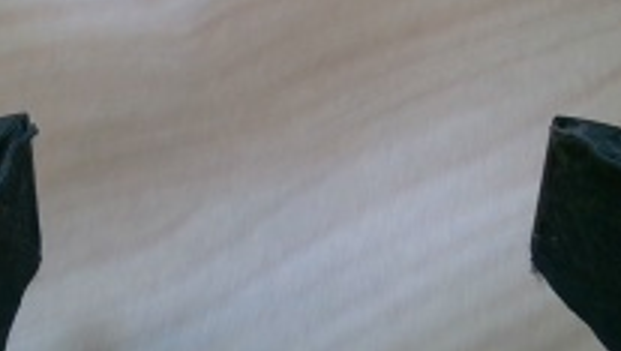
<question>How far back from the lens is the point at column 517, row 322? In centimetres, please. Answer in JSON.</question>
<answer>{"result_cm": 14.4}</answer>
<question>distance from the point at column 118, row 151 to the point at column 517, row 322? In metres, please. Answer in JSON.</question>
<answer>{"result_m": 0.094}</answer>
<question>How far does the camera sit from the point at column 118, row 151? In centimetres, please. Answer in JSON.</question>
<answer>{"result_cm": 14.7}</answer>
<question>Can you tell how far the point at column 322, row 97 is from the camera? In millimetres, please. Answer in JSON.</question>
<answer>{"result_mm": 164}</answer>
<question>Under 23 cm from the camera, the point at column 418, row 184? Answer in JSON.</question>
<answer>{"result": true}</answer>
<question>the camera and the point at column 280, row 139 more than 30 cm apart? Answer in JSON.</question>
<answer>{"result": false}</answer>
